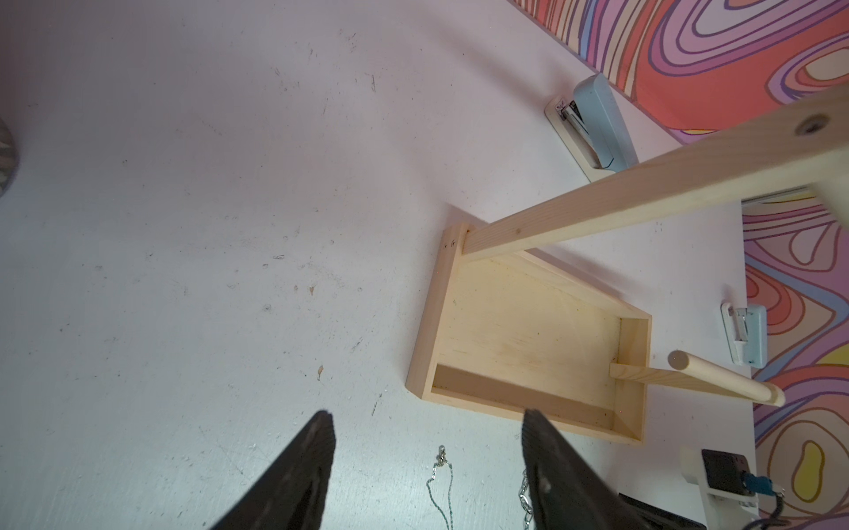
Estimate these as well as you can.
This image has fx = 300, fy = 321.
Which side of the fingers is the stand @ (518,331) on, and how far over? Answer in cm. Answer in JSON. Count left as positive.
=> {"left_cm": -10.5}
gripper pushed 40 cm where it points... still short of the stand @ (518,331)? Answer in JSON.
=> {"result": false}
